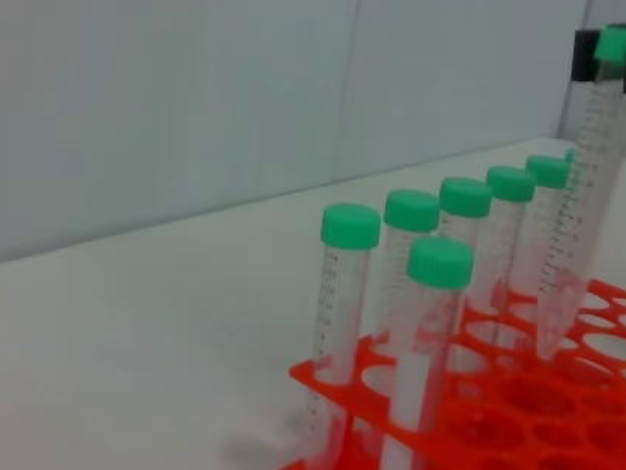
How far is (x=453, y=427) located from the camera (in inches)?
13.64

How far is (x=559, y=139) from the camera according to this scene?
1.030 m

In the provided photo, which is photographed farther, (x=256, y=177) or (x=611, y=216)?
(x=611, y=216)

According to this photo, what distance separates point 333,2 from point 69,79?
9.15 inches

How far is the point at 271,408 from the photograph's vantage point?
433mm

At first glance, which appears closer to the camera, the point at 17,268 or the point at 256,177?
the point at 17,268

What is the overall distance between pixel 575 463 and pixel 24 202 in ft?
1.163

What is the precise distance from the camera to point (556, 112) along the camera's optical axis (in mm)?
1012

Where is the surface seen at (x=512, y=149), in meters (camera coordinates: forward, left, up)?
(0.948, -0.201, 0.087)

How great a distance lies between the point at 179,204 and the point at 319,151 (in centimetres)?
14.6

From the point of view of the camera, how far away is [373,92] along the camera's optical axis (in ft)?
2.500

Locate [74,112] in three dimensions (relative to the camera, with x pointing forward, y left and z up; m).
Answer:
(0.547, 0.145, 0.075)

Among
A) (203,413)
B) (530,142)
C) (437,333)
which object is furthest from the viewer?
(530,142)

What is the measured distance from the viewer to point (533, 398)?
1.223 ft

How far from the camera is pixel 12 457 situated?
371mm

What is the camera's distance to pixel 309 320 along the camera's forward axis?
0.525 meters

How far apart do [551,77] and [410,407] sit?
0.720m

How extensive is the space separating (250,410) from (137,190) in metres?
0.228

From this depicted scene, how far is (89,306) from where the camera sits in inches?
19.70

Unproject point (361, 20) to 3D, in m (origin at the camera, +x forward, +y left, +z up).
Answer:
(0.716, -0.038, 0.168)

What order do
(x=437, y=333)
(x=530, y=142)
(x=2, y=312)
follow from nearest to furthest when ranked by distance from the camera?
1. (x=437, y=333)
2. (x=2, y=312)
3. (x=530, y=142)

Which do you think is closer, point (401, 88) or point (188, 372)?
point (188, 372)

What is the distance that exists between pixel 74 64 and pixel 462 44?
412 mm
